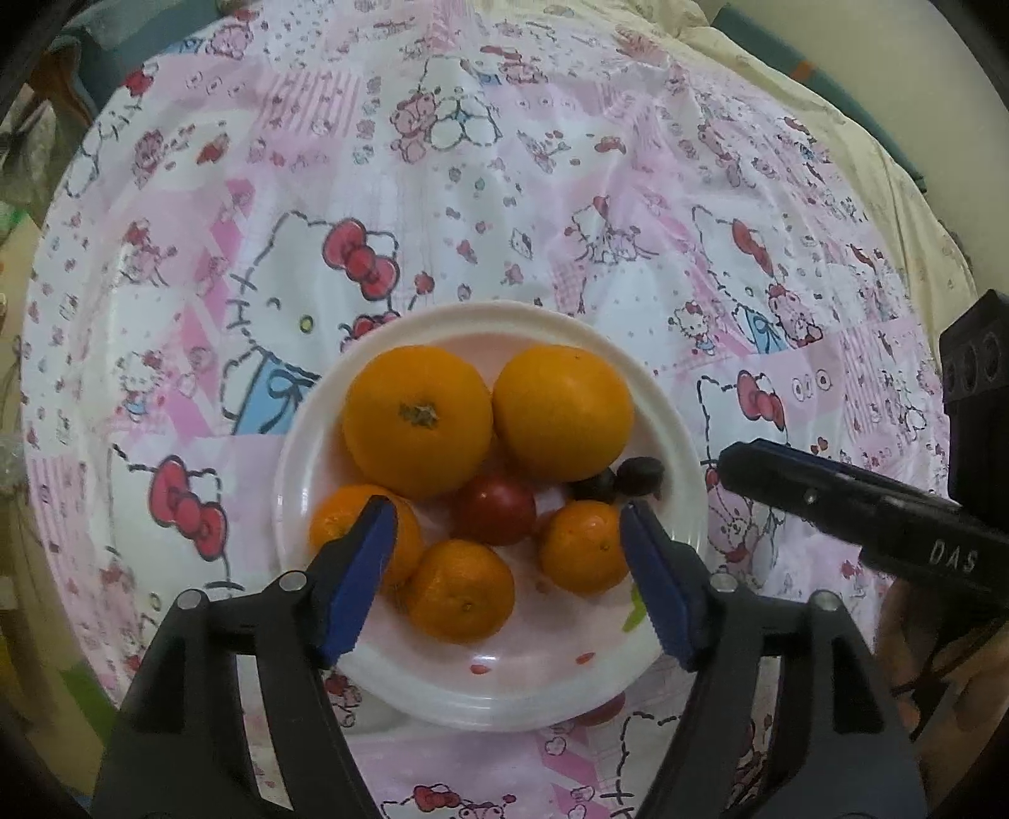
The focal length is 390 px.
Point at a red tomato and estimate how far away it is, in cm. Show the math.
Pixel: (497, 509)
Edge pixels: (448, 508), (536, 508)
Span in the image = 536 − 448 = 88 px
True span ≈ 3.6 cm
Depth = focal length × true span / span in the image = 390 × 3.6 / 88 = 16.0 cm
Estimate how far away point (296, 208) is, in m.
0.189
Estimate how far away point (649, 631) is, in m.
0.149
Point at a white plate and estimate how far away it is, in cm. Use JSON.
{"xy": [675, 441], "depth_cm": 18.8}
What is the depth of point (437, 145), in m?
0.215
